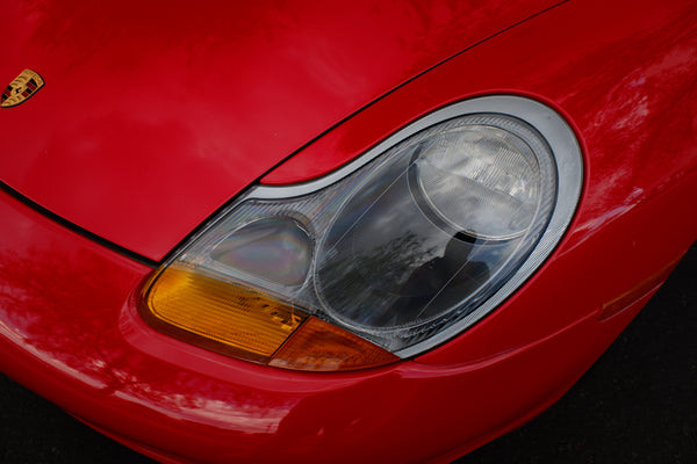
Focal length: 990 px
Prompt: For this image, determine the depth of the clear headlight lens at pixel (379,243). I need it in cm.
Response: 108.0 centimeters.

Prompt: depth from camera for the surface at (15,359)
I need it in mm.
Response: 1120 millimeters.

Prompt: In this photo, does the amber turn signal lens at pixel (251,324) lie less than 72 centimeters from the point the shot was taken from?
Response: Nope.

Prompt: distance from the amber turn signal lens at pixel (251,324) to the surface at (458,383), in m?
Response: 0.240 meters.

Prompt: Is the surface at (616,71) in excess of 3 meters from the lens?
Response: Nope.

